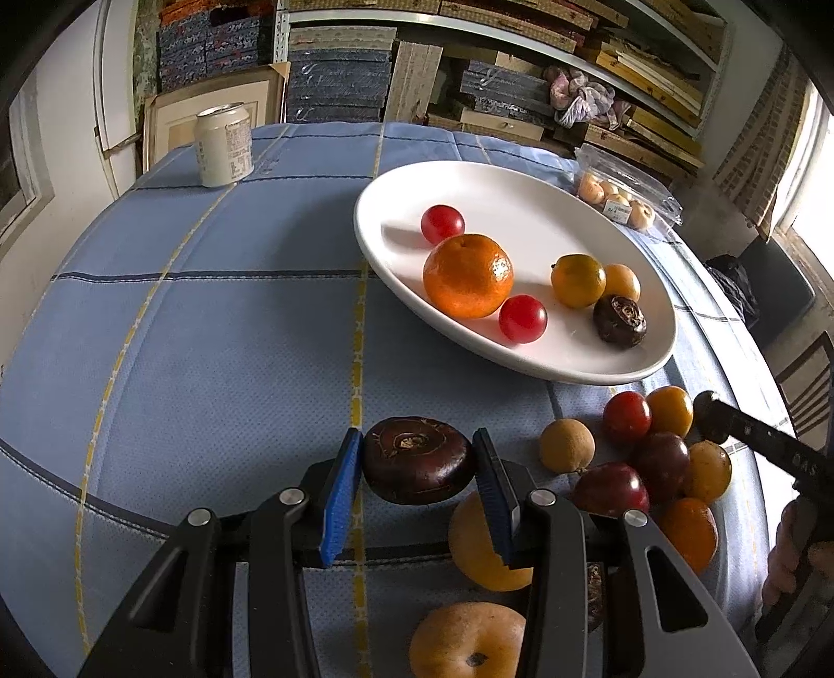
Suppose a laser rangefinder on the camera measures both. Which reflection returns later, the tangerine located at (467, 274) or the large tan fruit located at (470, 544)?
the tangerine
If the camera moved only as far as the large tan fruit located at (470, 544) is away, would it still fall short of the tangerine located at (467, 274)?
yes
Which of the tangerine located at (467, 274) or the large tan fruit located at (470, 544) survives longer if the picture is cropped upward from its bottom?
the tangerine
